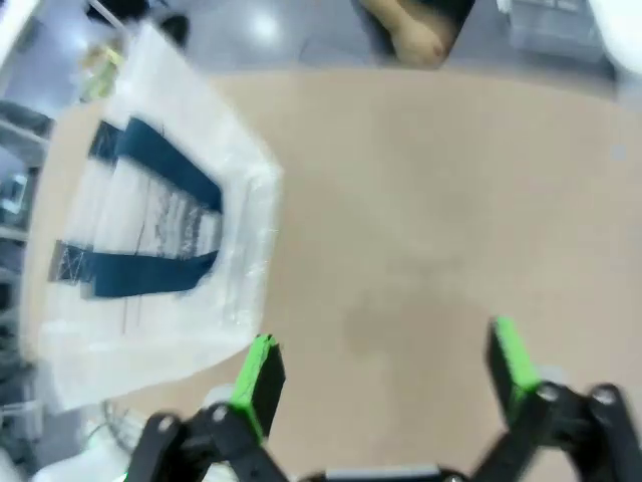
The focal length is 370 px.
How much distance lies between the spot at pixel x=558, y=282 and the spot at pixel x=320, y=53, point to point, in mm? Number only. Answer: 1656
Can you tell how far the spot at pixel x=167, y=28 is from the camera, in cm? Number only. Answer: 188.4
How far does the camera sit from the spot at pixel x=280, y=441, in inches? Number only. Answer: 17.4
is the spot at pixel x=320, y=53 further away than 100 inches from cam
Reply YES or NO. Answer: NO.
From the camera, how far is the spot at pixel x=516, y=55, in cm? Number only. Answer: 132.2
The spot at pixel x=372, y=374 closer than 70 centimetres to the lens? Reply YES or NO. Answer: YES.
